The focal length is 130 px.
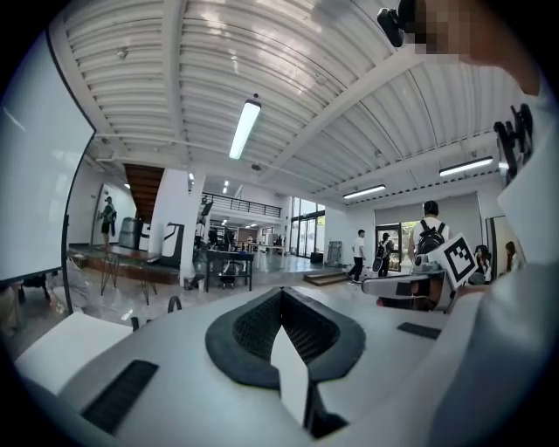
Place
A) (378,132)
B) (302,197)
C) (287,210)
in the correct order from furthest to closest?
(287,210)
(302,197)
(378,132)

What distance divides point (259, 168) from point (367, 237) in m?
4.500

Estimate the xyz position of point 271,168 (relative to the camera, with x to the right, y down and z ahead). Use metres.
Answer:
(-0.203, -1.252, 2.859)

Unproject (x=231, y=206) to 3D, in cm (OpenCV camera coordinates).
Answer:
(-205.8, -69.0, 529.7)

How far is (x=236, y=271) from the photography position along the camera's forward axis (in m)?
2.863

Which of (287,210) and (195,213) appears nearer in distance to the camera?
(195,213)

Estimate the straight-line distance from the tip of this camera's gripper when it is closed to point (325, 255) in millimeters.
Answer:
6248

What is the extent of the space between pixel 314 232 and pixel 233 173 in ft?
13.635

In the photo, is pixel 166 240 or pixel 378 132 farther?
pixel 166 240

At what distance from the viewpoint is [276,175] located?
3.384 metres

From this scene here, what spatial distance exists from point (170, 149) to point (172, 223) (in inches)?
69.86

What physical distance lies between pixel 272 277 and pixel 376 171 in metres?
3.779

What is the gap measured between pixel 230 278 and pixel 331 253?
4405 mm

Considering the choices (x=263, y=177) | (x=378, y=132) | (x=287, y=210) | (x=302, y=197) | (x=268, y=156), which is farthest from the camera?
(x=287, y=210)

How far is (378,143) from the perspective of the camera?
172.9cm

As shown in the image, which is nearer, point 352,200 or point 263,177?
point 263,177

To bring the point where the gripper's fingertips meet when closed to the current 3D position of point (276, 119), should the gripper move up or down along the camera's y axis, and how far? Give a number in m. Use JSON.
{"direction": "up", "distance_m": 1.569}

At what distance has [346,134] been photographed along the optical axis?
1723 millimetres

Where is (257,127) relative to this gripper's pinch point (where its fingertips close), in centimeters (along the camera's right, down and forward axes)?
(-37.1, -157.6, 168.9)

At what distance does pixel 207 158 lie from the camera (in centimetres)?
268.8

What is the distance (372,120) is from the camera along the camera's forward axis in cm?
133.1

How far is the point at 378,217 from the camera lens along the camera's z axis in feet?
13.879

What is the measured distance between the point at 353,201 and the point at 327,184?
6.069 feet

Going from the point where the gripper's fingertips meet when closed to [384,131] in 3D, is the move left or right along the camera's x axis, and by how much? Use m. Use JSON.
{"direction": "right", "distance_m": 1.585}

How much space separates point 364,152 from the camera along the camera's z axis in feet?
6.679

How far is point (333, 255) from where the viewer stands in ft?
17.972

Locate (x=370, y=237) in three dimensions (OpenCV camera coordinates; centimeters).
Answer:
(336.8, 56.0, 431.7)
